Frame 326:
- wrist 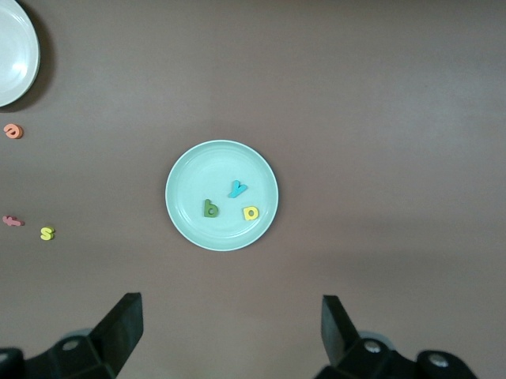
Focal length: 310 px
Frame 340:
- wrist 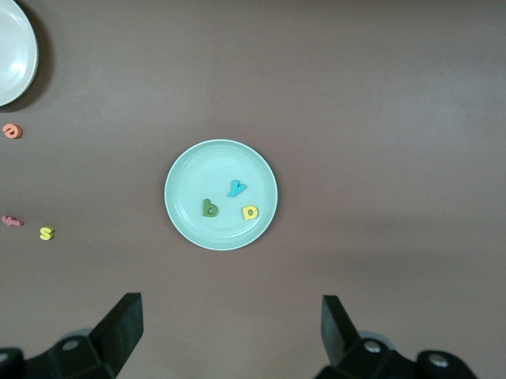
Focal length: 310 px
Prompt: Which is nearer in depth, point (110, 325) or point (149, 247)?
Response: point (110, 325)

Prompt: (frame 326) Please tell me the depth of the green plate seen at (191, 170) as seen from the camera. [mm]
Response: 547 mm

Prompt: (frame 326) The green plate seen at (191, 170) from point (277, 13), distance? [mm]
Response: 307 mm

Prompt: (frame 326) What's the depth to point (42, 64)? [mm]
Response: 531 mm

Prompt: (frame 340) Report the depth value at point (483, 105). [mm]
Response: 534 mm

